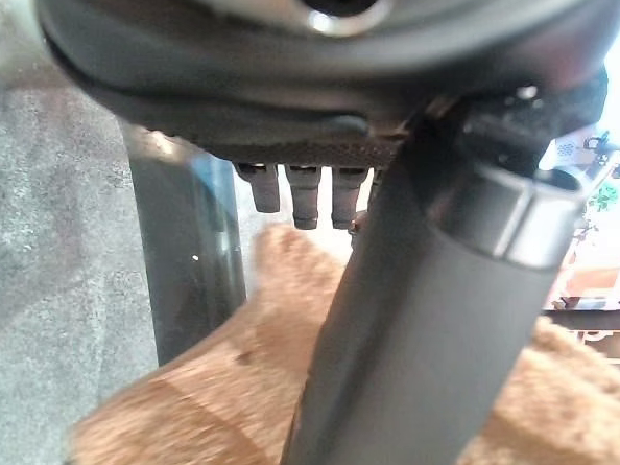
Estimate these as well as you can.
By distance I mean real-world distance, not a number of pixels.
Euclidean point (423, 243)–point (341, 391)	1.6 in
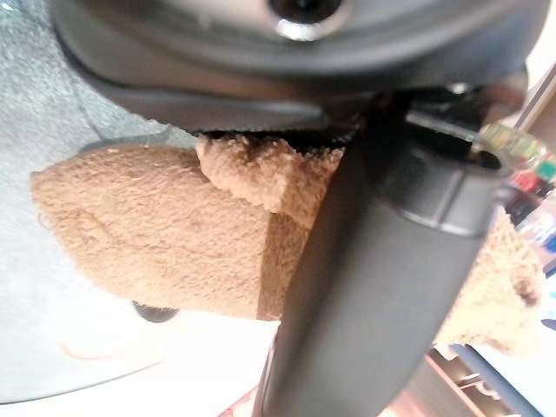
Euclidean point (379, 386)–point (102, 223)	4.1 in
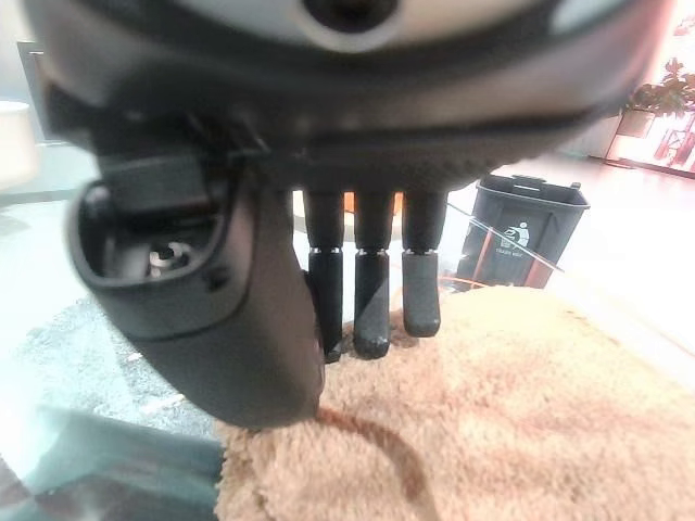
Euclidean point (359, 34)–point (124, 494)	6.1 in
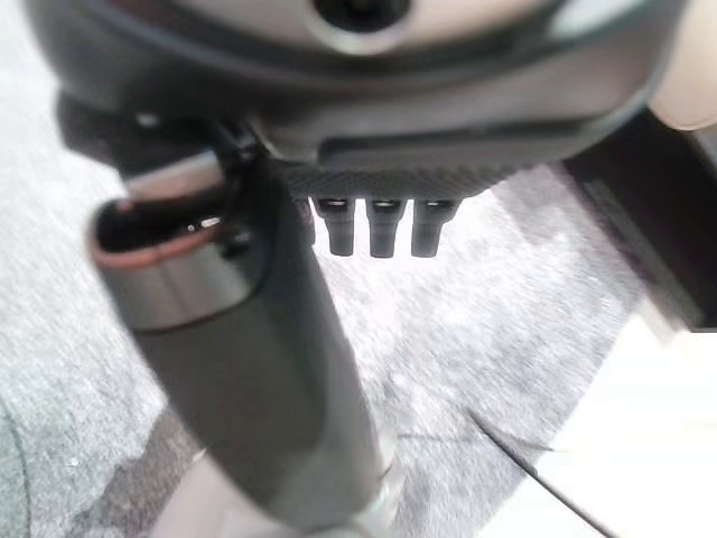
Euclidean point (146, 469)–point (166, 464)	1.0 in
